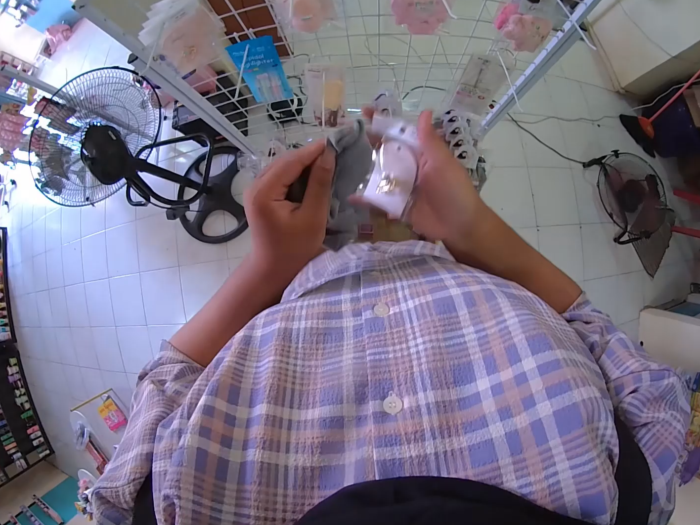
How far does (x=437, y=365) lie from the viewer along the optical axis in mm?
180

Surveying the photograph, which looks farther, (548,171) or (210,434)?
(548,171)

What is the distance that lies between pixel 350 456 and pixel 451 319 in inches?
4.49

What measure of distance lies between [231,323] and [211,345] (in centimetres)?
3.6

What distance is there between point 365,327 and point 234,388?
0.104 metres

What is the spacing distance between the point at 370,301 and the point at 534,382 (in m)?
0.140

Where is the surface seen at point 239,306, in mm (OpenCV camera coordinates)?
(-106, 42, 278)

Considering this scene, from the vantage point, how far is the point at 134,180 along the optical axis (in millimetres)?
763

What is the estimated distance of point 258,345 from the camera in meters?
0.223

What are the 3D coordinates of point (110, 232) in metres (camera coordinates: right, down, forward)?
(-1.439, -0.198, 1.404)

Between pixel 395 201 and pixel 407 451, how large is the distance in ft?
0.808

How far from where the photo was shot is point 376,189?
329 mm

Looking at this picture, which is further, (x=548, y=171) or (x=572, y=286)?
(x=548, y=171)

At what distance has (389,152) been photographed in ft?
1.008

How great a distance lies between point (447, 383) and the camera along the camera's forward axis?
0.172 meters

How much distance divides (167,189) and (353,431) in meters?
1.524

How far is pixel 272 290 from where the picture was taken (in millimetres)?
278

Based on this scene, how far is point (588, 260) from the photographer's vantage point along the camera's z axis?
125.9cm

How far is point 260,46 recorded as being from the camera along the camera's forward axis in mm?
379

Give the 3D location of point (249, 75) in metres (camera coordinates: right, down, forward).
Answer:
(-0.177, -0.335, 0.448)

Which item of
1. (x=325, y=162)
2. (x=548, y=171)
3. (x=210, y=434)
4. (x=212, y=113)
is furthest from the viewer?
(x=548, y=171)

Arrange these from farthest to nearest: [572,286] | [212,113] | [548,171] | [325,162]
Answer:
[548,171] > [212,113] > [572,286] > [325,162]
